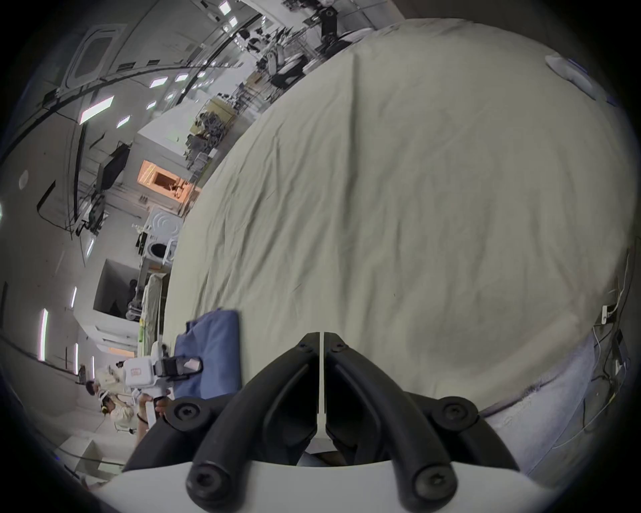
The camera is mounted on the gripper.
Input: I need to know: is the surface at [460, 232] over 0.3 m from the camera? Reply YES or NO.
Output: NO
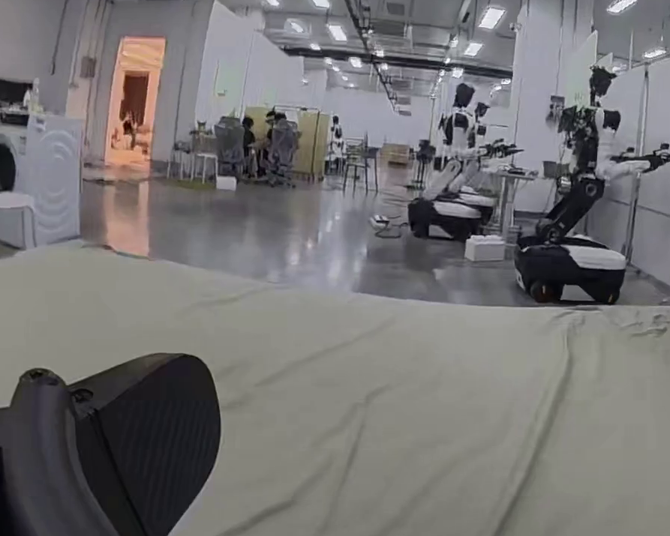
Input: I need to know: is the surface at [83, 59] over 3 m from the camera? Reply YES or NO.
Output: YES
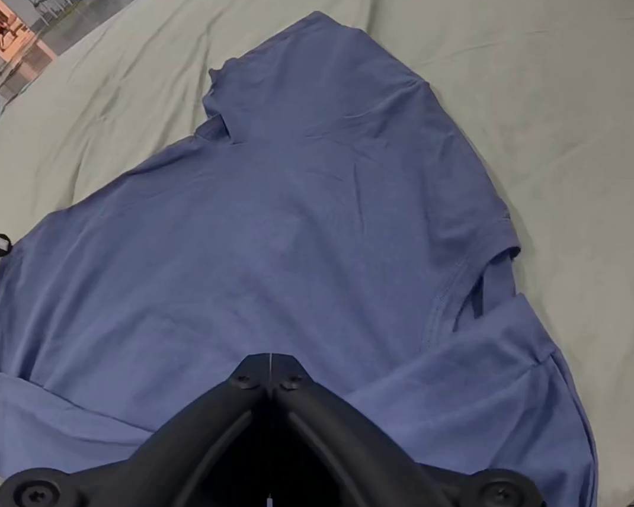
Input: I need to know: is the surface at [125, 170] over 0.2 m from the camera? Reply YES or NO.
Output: YES
